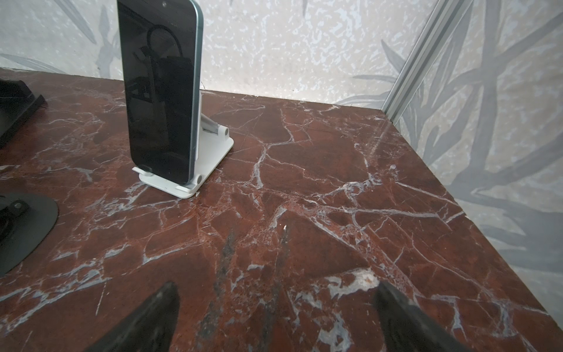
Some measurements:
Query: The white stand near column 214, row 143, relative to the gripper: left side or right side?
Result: left
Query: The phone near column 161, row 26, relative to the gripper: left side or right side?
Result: left
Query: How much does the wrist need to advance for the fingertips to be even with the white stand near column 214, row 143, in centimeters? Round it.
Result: 20
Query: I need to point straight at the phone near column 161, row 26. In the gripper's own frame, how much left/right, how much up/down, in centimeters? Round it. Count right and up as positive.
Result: -8, 12
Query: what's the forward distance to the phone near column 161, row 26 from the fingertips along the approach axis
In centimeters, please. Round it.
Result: 12
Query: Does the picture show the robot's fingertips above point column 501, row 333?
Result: yes
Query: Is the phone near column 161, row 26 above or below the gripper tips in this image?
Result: above
